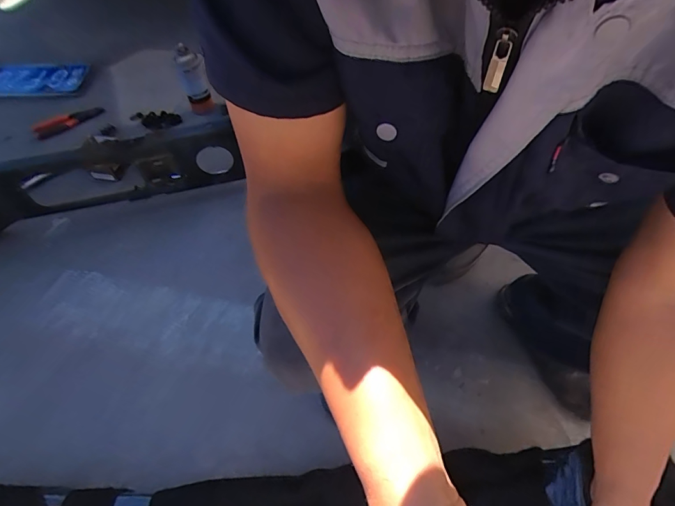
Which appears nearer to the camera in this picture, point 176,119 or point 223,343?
point 223,343

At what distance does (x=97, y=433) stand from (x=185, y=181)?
20.63 inches

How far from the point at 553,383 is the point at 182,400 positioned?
25.80 inches

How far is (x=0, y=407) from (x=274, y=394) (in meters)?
0.50

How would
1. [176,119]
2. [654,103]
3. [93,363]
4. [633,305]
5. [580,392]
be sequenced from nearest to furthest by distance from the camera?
[654,103]
[633,305]
[580,392]
[93,363]
[176,119]

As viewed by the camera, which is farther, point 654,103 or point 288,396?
point 288,396

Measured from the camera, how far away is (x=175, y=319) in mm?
795

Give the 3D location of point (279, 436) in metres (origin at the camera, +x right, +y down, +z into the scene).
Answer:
(-0.098, 0.310, 0.672)

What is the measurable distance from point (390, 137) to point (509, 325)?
1.932ft

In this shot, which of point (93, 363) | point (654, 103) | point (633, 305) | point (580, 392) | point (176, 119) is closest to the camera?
point (654, 103)

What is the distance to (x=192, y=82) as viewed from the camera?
41.62 inches

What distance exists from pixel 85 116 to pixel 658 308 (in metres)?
1.29

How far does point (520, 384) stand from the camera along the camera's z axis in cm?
70.1

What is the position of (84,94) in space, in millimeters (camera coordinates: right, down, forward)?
(-695, -434, 1094)

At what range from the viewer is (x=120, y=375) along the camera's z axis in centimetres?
73.2

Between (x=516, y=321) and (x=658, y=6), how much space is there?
63.7 cm

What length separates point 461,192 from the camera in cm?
30.4

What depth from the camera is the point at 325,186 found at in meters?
0.29

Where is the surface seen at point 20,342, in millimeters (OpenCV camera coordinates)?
(-618, 175, 777)

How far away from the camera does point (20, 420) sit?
2.302ft

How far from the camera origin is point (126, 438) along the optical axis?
0.68m

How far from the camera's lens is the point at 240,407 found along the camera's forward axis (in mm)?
708

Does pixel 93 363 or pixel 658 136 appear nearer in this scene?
pixel 658 136
